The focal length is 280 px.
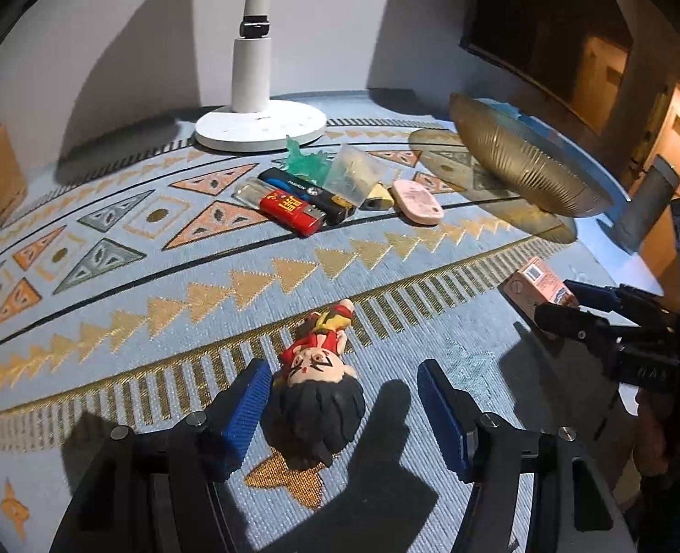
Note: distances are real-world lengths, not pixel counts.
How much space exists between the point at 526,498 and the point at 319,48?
529 millimetres

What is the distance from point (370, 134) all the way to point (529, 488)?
0.380 metres

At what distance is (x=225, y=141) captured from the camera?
0.780ft

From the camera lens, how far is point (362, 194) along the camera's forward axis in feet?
0.656

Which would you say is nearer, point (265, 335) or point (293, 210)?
point (265, 335)

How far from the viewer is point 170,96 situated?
0.280 m

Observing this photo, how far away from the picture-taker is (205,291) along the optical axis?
0.478 feet

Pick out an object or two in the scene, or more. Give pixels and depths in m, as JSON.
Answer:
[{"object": "small figurine", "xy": [319, 383], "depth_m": 0.096}, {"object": "red lighter", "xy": [289, 209], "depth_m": 0.185}, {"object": "pink case", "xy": [417, 202], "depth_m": 0.212}, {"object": "patterned blue cloth", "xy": [138, 259], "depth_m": 0.153}, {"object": "box", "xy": [539, 283], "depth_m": 0.161}]

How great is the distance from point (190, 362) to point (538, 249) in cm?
29.6

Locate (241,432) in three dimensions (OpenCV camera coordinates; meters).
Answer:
(-0.031, 0.049, 0.075)

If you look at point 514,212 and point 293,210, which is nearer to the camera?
point 293,210

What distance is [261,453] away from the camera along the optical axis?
98 millimetres

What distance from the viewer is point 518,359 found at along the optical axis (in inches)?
5.67

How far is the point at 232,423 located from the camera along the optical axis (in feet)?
0.231

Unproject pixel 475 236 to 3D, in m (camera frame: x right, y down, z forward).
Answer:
(0.114, -0.035, 0.216)

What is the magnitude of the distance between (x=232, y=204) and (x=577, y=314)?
249 millimetres

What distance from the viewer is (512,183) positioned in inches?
10.06

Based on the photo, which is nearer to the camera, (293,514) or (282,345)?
(293,514)
